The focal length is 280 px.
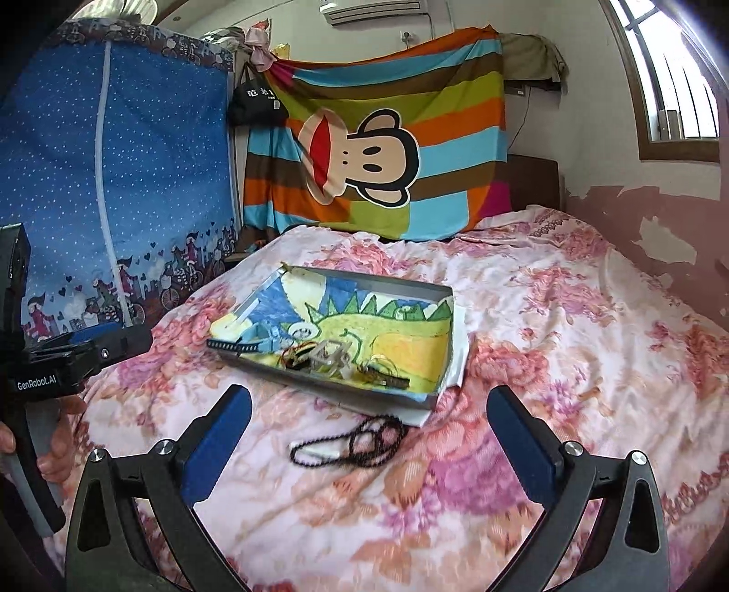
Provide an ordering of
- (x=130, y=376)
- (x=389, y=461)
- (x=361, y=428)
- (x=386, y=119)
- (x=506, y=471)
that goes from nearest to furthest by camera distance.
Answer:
1. (x=506, y=471)
2. (x=389, y=461)
3. (x=361, y=428)
4. (x=130, y=376)
5. (x=386, y=119)

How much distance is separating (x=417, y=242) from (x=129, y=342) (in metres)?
1.09

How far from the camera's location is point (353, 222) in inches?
50.05

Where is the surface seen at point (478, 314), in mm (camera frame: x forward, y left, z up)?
(538, -228, -15)

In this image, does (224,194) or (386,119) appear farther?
(386,119)

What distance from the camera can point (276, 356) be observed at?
415 millimetres

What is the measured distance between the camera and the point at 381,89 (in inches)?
51.69

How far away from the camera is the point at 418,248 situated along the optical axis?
3.283 ft

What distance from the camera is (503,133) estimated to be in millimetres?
1227

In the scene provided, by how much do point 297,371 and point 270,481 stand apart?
0.559ft

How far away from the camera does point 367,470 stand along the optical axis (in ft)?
0.86

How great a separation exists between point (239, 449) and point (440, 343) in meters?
0.31

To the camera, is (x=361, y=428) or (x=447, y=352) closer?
(x=361, y=428)

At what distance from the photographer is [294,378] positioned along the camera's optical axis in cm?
36.0

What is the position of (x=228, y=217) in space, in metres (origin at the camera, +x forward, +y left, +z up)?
(1.285, 0.716, 0.468)

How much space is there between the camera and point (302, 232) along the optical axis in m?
0.94

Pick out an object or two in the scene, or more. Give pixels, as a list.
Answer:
- black beaded necklace [356,444]

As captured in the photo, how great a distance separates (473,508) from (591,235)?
1.24m
